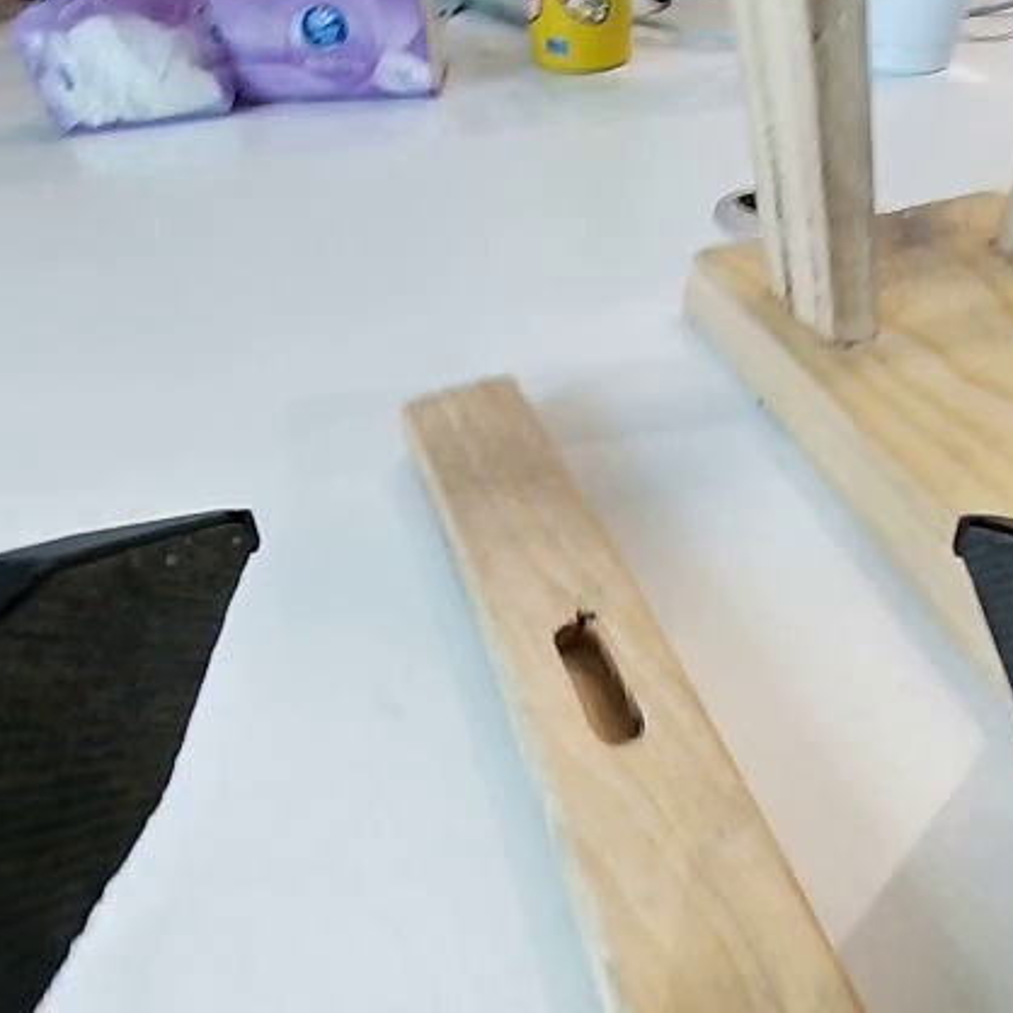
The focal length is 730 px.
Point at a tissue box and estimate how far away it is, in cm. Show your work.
Position in the image: (342, 25)
Edges: (217, 33), (437, 23)
Apparent size = √((437 - 217)² + (33 - 23)²) = 220 px
True size ≈ 12.4 cm
Depth = focal length × true size / apparent size = 730 × 12.4 / 220 = 41.1 cm
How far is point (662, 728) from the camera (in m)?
0.138
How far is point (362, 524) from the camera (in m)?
0.200
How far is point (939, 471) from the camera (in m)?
0.180
